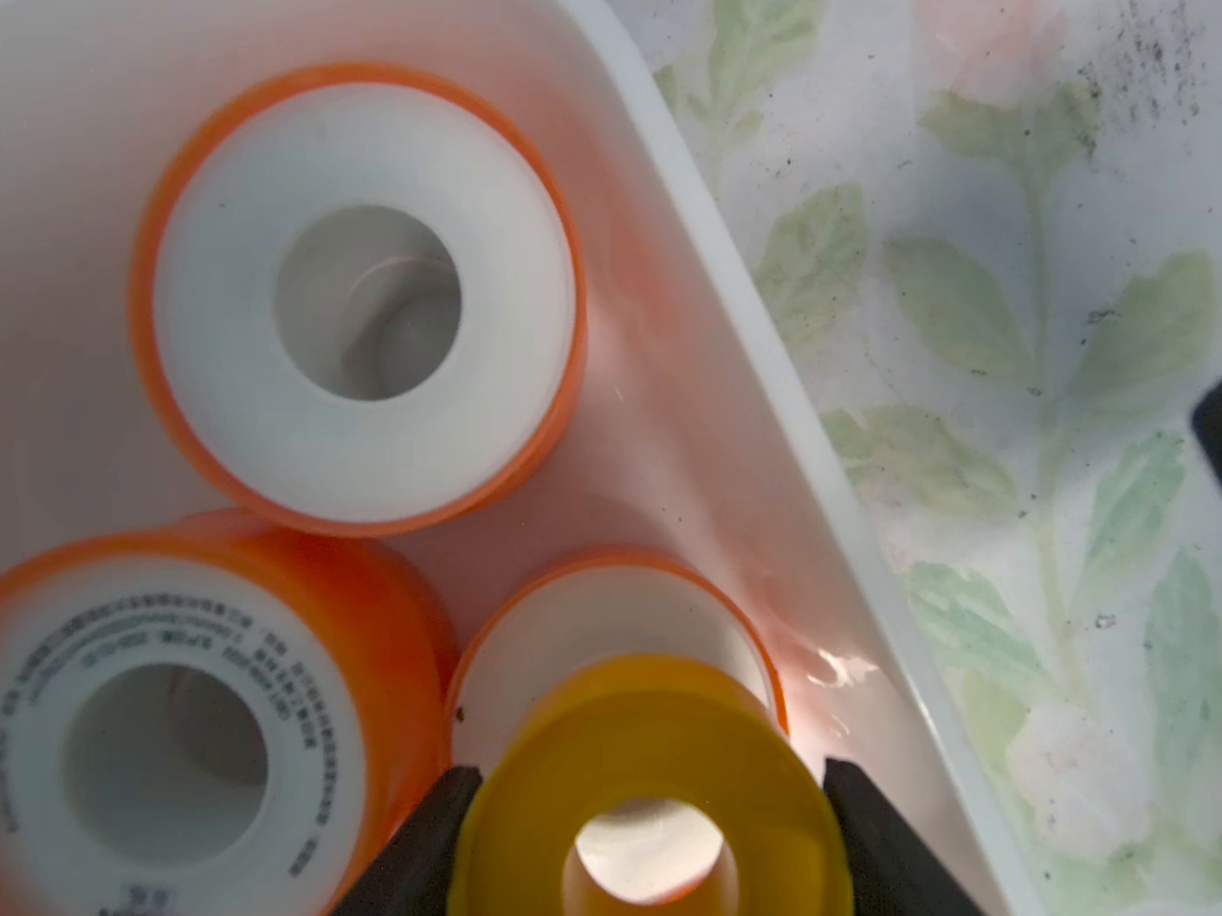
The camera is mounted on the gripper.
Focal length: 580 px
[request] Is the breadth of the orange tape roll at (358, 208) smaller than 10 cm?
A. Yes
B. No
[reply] A
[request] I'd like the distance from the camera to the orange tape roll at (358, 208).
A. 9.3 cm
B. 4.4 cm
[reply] A
